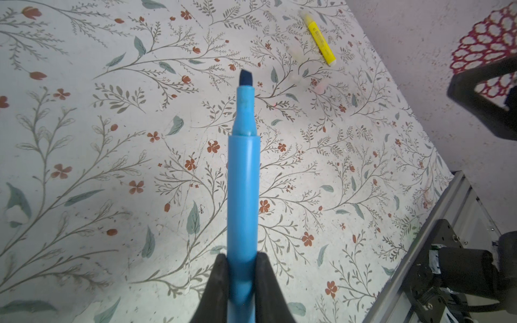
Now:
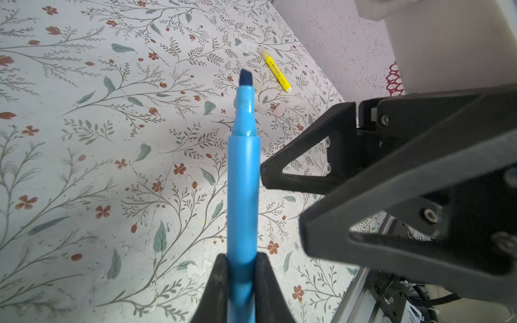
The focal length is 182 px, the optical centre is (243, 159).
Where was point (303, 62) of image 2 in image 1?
[350, 31]
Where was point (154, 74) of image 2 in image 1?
[186, 37]
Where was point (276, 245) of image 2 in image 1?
[311, 237]
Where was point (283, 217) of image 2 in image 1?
[320, 208]
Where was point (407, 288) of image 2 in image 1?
[447, 295]
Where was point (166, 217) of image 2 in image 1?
[200, 197]
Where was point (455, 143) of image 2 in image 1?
moved
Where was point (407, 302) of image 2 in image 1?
[445, 309]
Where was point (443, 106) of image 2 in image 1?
moved
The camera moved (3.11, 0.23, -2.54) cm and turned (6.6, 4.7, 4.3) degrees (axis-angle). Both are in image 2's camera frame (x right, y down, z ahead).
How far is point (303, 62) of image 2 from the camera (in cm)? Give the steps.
Match in image 1: (350, 31)
Lens distortion: small, but non-square pixels can throw off triangulation
Depth: about 54.7 cm
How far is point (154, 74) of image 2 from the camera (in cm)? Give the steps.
Match in image 1: (186, 37)
Lens distortion: small, but non-square pixels can throw off triangulation
Depth: about 29.8 cm
